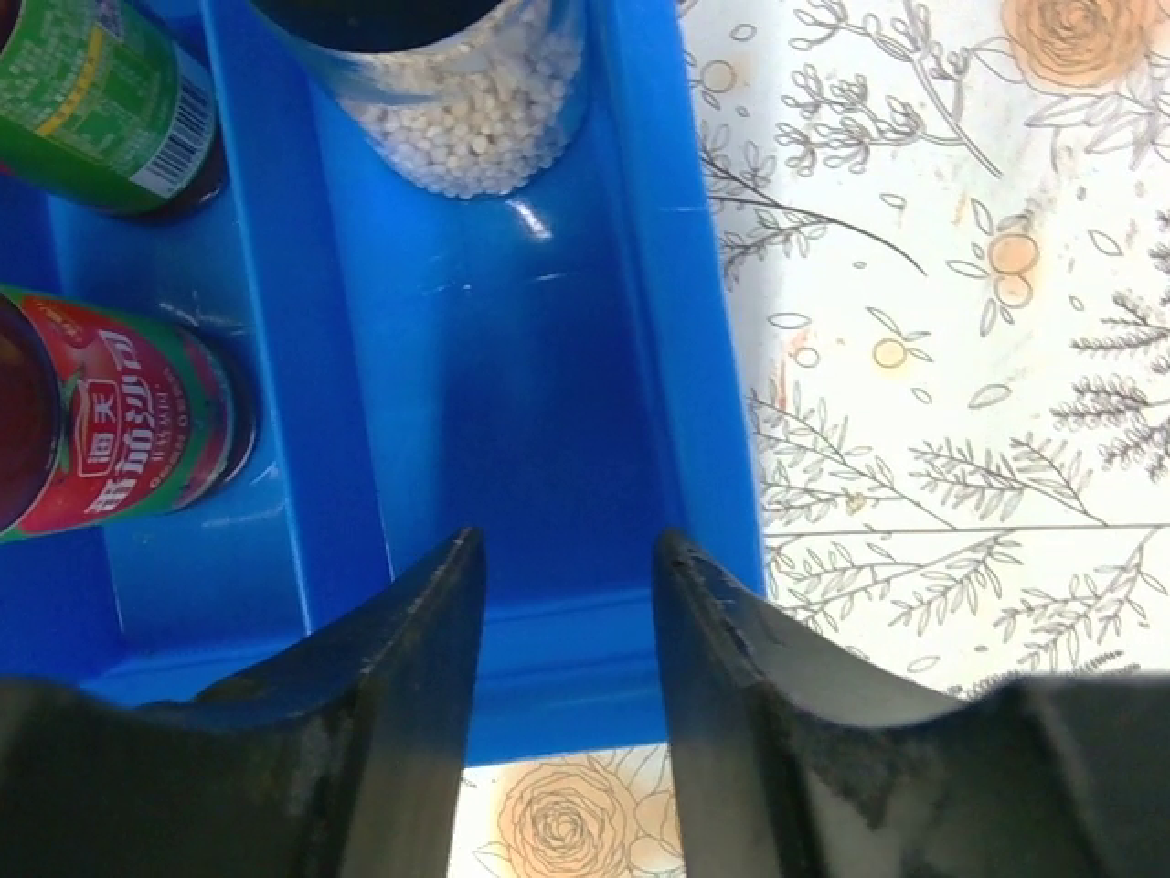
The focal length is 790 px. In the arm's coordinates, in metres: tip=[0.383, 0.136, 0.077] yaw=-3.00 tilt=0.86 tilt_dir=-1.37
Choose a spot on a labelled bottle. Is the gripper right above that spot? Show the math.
Labelled bottle: pixel (11, 412)
Where the gripper would land: (587, 511)
Gap right in the picture ≈ -0.096 m
Gap up in the picture ≈ 0.026 m
Picture right, in the arm's axes = (cos(yaw), sin(yaw)) = (cos(-3.00), sin(-3.00)) = (-0.990, -0.141)
Picture up, in the arm's axes = (-sin(yaw), cos(yaw)) = (0.141, -0.990)
Move = gap right * picture right + gap up * picture up = -0.096 * (-0.990, -0.141) + 0.026 * (0.141, -0.990) = (0.099, -0.012) m
Goal = tip + move = (0.383, 0.136) + (0.099, -0.012) = (0.482, 0.124) m
Length of the move = sqrt(0.099^2 + (-0.012)^2) = 0.100 m
Lined up (within 0.02 m)? 0.100 >= 0.02, so no
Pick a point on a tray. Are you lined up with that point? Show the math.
Tray: pixel (479, 342)
Where the gripper would land: (587, 511)
Gap right in the picture ≈ -0.030 m
Gap up in the picture ≈ 0.047 m
Picture right, in the arm's axes = (cos(yaw), sin(yaw)) = (cos(-3.00), sin(-3.00)) = (-0.990, -0.141)
Picture up, in the arm's axes = (-sin(yaw), cos(yaw)) = (0.141, -0.990)
Move = gap right * picture right + gap up * picture up = -0.030 * (-0.990, -0.141) + 0.047 * (0.141, -0.990) = (0.036, -0.042) m
Goal = tip + move = (0.383, 0.136) + (0.036, -0.042) = (0.419, 0.094) m
Length of the move = sqrt(0.036^2 + (-0.042)^2) = 0.055 m
Lined up (within 0.02 m)? 0.055 >= 0.02, so no
